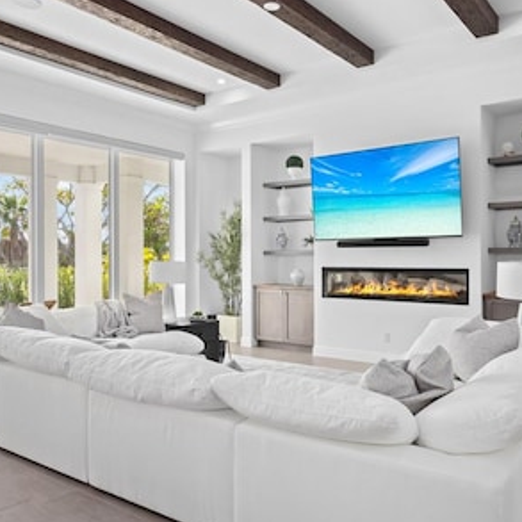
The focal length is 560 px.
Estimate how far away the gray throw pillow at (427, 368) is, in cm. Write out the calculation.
Edges: (406, 368), (453, 368)
True size ≈ 17.9 cm
Size in the image = 453 - 406 = 47 px
Depth = focal length · true size / size in the image = 560 · 17.9 / 47 = 213.3 cm
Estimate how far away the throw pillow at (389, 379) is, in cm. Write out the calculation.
Edges: (362, 375), (418, 392)
True size ≈ 21.7 cm
Size in the image = √((418 - 362)² + (392 - 375)²) = 59 px
Depth = focal length · true size / size in the image = 560 · 21.7 / 59 = 206.0 cm
